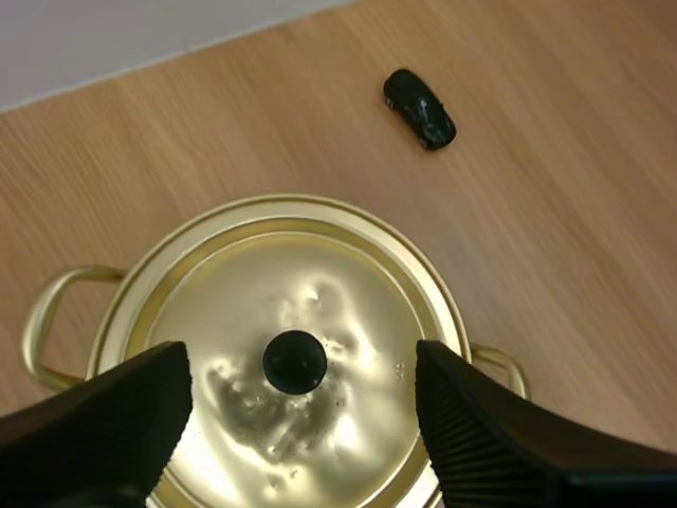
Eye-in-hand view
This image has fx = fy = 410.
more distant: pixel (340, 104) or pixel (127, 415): Pixel (340, 104).
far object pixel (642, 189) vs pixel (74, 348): Pixel (642, 189).
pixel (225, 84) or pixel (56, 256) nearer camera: Pixel (56, 256).
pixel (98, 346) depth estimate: 0.179 meters.
